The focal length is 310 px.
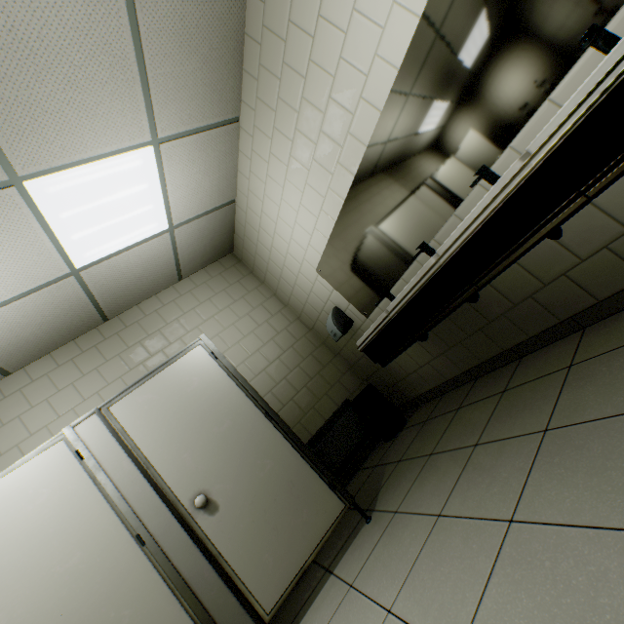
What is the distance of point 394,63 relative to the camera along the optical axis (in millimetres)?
1906

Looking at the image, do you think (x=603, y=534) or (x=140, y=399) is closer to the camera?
(x=603, y=534)

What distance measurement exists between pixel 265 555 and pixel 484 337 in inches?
89.0

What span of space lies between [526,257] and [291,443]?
211 cm

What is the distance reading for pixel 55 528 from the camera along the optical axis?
6.05ft

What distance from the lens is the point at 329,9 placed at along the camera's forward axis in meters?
1.99

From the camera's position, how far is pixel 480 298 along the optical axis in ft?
7.80

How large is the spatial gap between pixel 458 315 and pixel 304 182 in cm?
183

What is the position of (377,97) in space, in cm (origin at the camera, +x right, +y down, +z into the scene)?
(44, -143, 208)

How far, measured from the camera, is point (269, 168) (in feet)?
10.4

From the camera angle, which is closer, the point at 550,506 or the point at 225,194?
the point at 550,506

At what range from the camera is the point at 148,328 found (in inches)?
151

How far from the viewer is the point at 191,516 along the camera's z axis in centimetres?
207

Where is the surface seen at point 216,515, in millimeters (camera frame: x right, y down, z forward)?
(-642, 1372, 2105)

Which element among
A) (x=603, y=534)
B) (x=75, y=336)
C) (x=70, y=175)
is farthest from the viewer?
(x=75, y=336)

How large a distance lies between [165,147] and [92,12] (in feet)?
3.16

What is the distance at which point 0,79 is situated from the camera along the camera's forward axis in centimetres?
170

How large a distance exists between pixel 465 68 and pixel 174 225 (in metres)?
2.94

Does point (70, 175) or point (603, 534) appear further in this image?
point (70, 175)

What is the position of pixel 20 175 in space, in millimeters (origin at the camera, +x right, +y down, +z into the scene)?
(-1937, -905, 2076)

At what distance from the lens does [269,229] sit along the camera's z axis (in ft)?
12.3

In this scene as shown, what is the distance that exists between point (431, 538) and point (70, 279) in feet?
11.5

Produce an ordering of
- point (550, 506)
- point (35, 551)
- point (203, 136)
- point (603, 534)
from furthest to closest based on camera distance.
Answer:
point (203, 136), point (35, 551), point (550, 506), point (603, 534)
